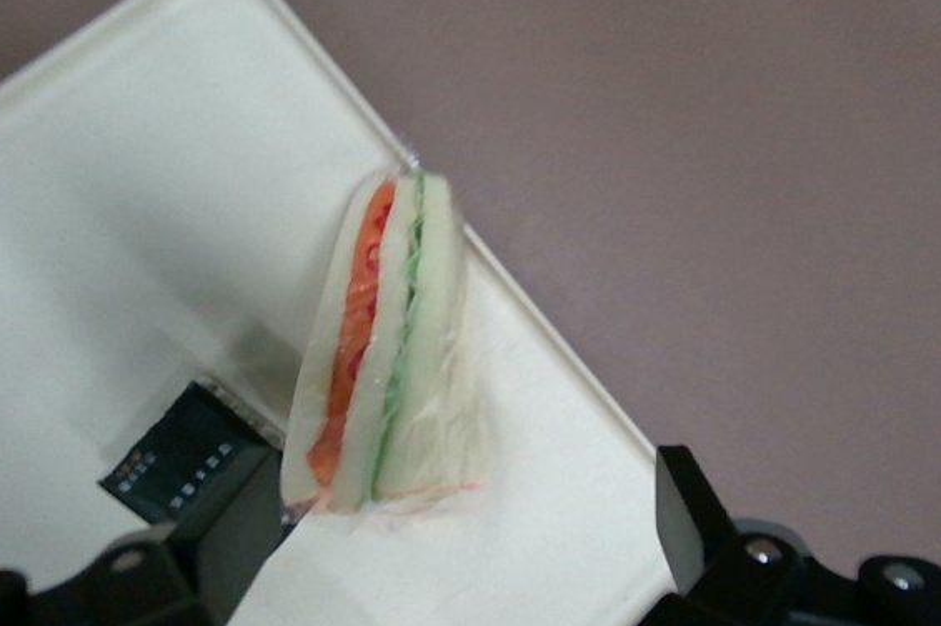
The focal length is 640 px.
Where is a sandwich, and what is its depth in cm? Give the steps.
Location: (382, 355)
Edge pixels: (383, 173), (383, 503)
Apparent span = 503 - 173 = 330 px
Real span ~ 14.7 cm
Depth = focal length * real span / apparent span = 640 * 14.7 / 330 = 28.5 cm
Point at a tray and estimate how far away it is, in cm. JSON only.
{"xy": [122, 167], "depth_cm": 29.0}
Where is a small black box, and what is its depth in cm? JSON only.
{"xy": [182, 457], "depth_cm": 26.3}
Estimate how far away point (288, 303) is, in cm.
29.9
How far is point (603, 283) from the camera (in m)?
0.327
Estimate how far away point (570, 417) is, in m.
0.318
